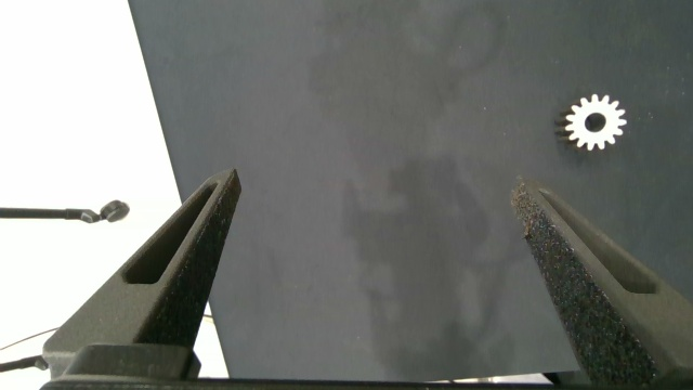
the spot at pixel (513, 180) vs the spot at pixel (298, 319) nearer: The spot at pixel (513, 180).
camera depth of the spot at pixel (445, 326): 34.3 cm.
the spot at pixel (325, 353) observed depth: 37.4 cm.
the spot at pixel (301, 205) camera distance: 35.7 cm.
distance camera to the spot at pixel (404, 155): 33.0 cm.
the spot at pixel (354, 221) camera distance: 34.8 cm.
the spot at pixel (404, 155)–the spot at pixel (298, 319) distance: 20.5 cm.
